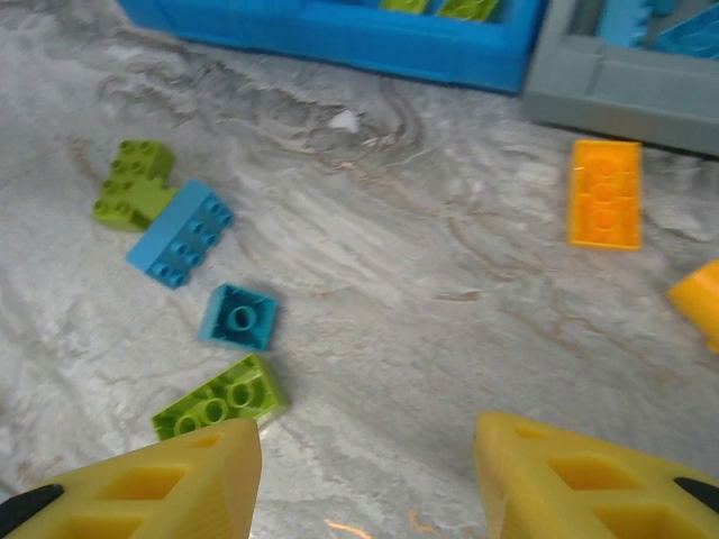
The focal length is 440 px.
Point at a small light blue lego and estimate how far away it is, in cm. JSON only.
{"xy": [191, 224], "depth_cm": 26.1}
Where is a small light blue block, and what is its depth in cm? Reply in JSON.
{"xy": [625, 17], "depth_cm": 25.2}
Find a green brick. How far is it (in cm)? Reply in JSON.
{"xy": [136, 193], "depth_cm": 27.4}
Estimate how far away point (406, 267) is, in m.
0.257
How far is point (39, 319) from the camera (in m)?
0.290
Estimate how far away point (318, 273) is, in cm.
26.6
